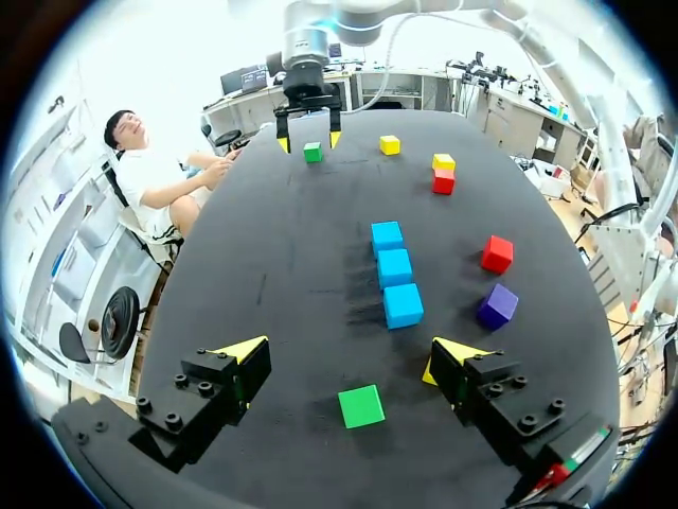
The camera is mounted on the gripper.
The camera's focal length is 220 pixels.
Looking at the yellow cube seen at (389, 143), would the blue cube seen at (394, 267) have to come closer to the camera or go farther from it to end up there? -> Farther.
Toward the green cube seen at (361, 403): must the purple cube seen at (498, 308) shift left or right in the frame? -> Left.
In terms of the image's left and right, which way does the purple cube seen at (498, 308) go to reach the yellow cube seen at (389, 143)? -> Left.
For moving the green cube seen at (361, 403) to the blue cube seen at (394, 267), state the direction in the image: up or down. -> Up.
